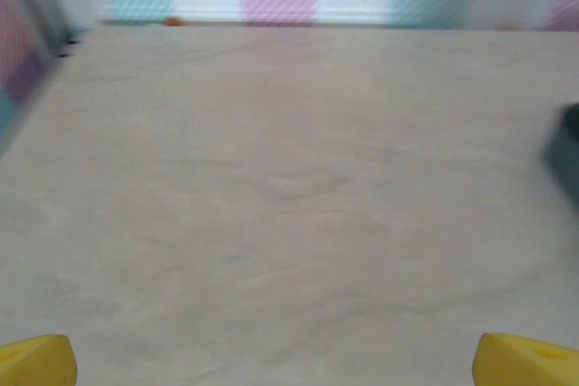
**Question:** So is the dark tray near (x=573, y=155) left of the fingers, or right of them?
**Answer:** right

**Question:** Range to the dark tray near (x=573, y=155) (inches)?
**Answer:** 11.7 inches

